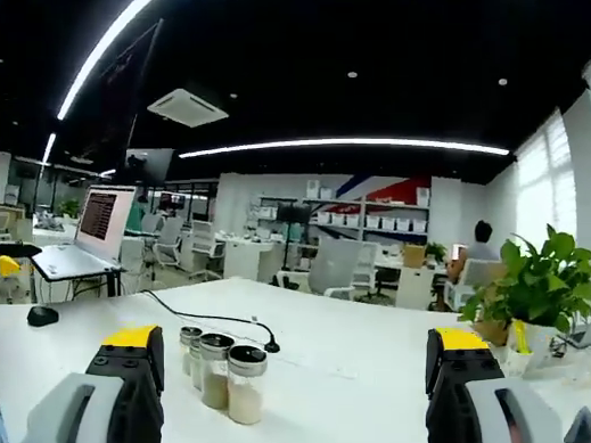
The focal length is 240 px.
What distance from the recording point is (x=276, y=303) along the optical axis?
917 millimetres

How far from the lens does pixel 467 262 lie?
5.993 ft

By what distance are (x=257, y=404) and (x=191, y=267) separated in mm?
3916

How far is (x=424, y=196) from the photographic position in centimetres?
453.8

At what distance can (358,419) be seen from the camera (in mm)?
279

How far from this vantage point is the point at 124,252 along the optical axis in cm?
172.2

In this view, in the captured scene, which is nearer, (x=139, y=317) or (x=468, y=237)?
(x=139, y=317)

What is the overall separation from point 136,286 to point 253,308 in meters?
1.65

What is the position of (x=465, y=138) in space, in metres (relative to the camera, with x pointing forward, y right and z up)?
(2.981, 2.720, 1.340)

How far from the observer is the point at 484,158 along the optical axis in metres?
3.61

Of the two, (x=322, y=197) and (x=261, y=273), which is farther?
(x=322, y=197)

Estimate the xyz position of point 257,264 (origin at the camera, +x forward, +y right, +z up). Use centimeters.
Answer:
(362.7, -57.8, -66.6)

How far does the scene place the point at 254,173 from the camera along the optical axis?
17.655 feet

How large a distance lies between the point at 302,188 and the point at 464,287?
12.729 feet

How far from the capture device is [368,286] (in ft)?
8.04

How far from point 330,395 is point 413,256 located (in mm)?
2605

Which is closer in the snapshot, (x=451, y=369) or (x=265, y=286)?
(x=451, y=369)

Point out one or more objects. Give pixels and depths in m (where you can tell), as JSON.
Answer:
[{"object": "laptop", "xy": [89, 235]}, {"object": "plant", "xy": [538, 287]}, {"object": "black mouse", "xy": [43, 316]}, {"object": "seasoning bottles", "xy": [220, 370], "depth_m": 0.287}]
